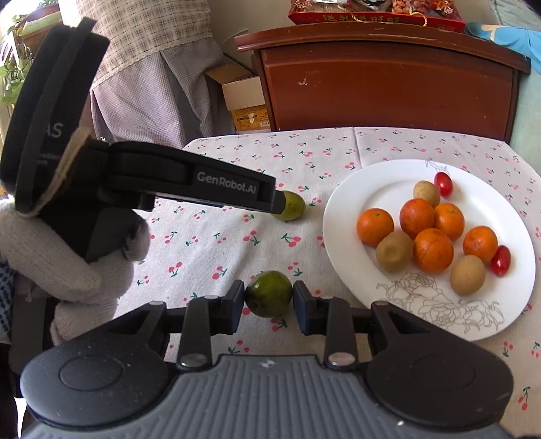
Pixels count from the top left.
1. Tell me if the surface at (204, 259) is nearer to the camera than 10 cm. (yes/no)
no
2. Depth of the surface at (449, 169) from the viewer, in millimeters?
Depth: 220 mm.
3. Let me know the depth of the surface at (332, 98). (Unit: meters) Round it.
It's roughly 0.35 m from the lens.
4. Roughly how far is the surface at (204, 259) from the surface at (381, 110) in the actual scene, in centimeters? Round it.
Approximately 34 cm.
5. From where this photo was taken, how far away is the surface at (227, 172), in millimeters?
Estimated at 112 mm.
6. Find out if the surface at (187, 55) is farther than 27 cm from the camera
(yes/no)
yes
